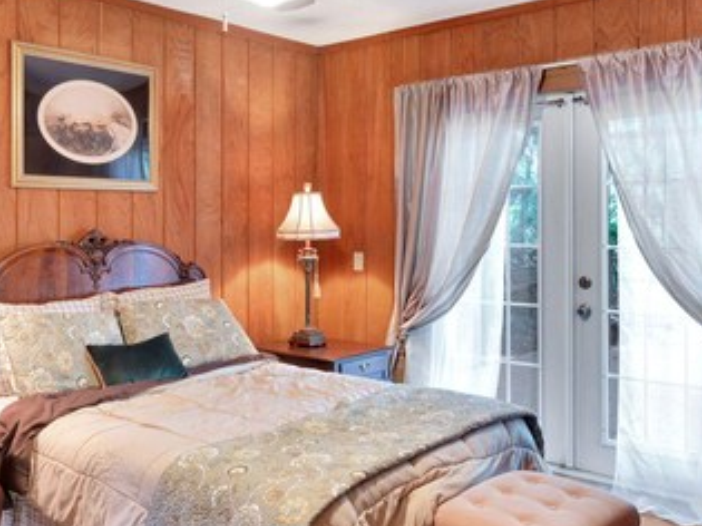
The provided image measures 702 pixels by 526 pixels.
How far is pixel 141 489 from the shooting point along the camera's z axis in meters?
2.30

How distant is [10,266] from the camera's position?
11.0 feet

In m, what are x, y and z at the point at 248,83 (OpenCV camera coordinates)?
(-0.63, -1.09, 4.53)

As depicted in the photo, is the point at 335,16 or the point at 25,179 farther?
the point at 335,16

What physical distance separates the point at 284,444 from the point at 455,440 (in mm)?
584

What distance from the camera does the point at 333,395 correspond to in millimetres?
3044

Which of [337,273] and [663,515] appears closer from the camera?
[663,515]

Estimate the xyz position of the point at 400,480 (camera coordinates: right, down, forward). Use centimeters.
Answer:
(14, 63, 224)

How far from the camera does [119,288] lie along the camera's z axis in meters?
3.76

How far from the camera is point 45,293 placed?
3466mm

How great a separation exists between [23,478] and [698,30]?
3442 mm

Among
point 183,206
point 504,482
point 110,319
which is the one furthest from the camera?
point 183,206

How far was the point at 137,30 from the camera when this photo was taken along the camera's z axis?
3889mm

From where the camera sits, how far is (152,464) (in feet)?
7.59

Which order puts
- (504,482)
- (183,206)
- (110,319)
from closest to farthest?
1. (504,482)
2. (110,319)
3. (183,206)

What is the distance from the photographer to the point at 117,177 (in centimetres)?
383

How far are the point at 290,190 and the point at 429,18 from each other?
1.36m

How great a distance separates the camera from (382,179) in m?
4.69

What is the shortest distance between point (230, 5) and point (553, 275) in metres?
2.27

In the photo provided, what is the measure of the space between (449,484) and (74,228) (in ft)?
7.47

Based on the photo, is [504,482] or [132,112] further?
[132,112]

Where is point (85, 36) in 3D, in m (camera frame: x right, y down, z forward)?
(-1.32, -1.13, 3.66)

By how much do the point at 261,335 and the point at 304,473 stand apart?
266cm
